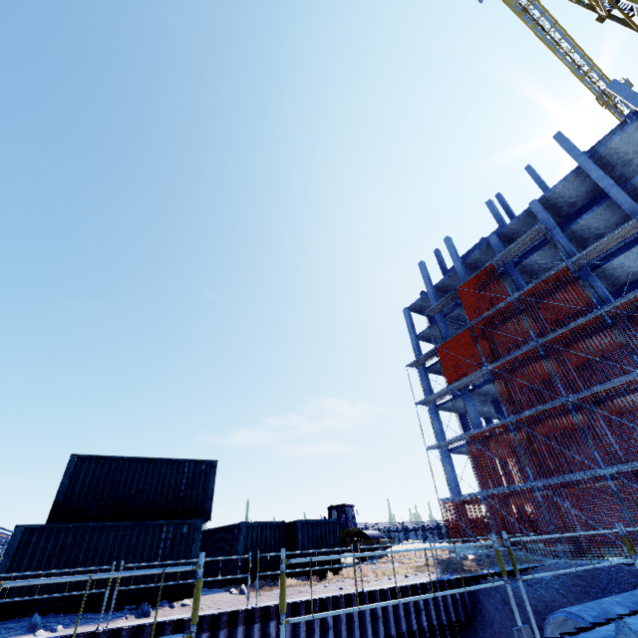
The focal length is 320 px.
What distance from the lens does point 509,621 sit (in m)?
12.2

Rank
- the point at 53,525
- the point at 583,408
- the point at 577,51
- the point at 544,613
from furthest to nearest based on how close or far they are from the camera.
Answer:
the point at 577,51 > the point at 583,408 > the point at 544,613 > the point at 53,525

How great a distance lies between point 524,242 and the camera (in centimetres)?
2508

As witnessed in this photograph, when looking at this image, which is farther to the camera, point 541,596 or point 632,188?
point 632,188

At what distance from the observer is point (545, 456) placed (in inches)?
774

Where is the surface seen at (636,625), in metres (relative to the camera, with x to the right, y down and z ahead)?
(5.32, 5.14, 5.34)

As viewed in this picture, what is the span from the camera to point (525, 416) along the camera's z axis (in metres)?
21.9

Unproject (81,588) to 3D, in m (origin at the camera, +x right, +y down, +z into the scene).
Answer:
(-7.95, 9.02, 10.67)

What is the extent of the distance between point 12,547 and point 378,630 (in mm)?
12502

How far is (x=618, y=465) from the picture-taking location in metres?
16.6

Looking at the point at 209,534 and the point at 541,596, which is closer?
the point at 541,596

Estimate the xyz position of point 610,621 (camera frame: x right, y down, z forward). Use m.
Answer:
(5.41, 5.61, 5.91)

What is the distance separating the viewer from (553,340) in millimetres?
20812

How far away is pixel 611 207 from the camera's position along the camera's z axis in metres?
22.4

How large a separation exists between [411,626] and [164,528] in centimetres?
985

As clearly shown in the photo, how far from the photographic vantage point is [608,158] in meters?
23.6

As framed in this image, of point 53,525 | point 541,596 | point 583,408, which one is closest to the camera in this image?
point 53,525

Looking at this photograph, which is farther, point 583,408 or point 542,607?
point 583,408

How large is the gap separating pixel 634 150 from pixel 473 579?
30.2 metres

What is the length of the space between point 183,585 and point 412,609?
851 centimetres

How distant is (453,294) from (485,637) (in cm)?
2377

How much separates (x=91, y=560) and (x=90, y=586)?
2.42ft

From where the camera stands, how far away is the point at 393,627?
1116cm
